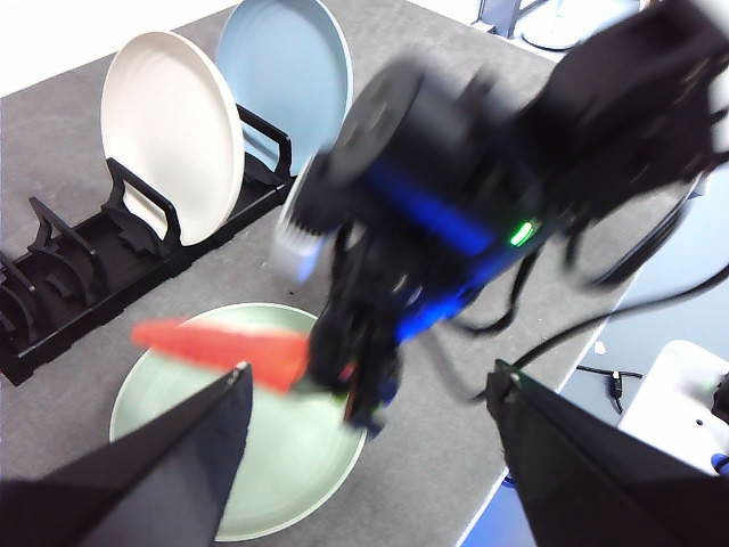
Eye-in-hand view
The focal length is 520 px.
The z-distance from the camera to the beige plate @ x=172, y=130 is 518 millimeters.
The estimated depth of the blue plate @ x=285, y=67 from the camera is 584 millimeters.
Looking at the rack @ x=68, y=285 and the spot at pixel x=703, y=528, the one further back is the rack @ x=68, y=285.
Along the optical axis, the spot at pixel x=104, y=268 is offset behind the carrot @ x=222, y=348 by 202 millimeters.
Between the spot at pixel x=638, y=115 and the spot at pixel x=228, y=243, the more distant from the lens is the spot at pixel x=228, y=243.
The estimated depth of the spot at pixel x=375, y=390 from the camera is 274 millimeters.
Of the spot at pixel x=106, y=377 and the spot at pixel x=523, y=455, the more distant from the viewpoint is the spot at pixel x=106, y=377.
